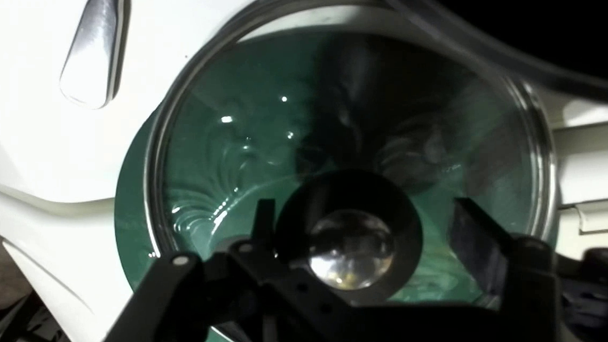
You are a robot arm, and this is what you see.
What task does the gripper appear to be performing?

The gripper appears to be reaching for the knob of a glass lid in order to grasp it.

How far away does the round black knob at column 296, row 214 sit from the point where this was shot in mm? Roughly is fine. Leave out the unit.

141

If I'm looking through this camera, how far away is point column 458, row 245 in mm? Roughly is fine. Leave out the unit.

161

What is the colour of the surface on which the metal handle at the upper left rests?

The surface beneath the metal handle is white.

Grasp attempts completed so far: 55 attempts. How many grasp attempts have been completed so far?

A total of 55 grasp attempts have been completed so far.

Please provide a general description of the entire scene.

The photo looks down on a round, transparent lid with a metal rim and a dark central knob, set over a green object on a white surface. Black gripper parts extend into the view from the bottom edge. A shiny metal handle lies at the upper left, and a dark curved object is partly visible at the upper right.

